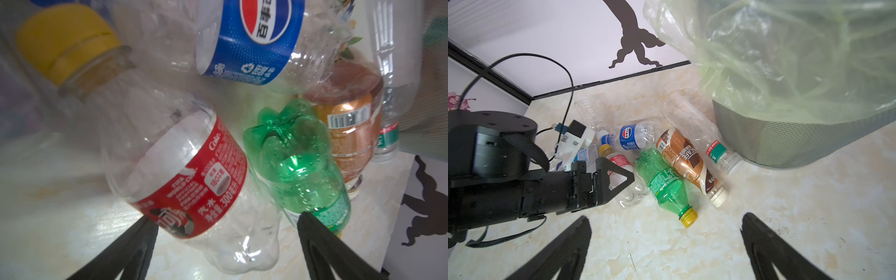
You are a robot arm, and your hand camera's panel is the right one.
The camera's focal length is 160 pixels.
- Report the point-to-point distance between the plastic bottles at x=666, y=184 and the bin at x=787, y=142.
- About 0.190 m.
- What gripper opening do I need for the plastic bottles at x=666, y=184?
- About 0.058 m.
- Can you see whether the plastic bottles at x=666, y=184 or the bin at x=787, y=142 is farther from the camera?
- The plastic bottles.
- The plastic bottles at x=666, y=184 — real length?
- About 0.166 m.
